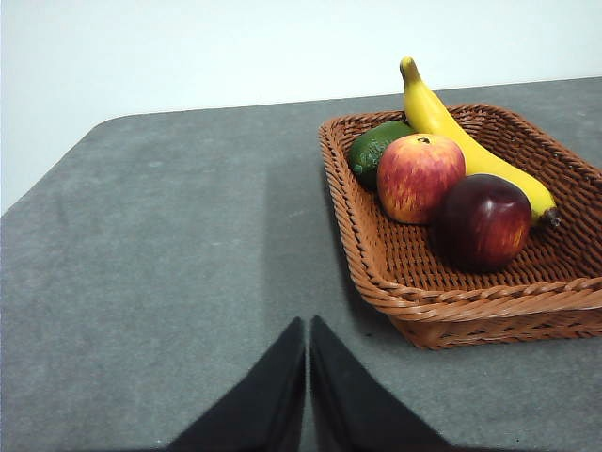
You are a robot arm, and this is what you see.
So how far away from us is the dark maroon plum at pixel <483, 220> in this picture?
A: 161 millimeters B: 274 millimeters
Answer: B: 274 millimeters
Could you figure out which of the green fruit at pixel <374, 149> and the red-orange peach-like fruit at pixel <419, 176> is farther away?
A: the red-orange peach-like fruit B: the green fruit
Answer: B: the green fruit
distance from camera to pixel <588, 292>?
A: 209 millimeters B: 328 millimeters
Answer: A: 209 millimeters
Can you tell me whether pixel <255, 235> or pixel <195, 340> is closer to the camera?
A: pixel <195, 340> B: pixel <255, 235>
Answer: A: pixel <195, 340>
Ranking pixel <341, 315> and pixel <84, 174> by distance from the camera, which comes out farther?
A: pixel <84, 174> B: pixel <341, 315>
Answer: A: pixel <84, 174>
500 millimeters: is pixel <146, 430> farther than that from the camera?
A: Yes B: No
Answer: B: No
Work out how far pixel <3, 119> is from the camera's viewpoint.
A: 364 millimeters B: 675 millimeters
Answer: B: 675 millimeters
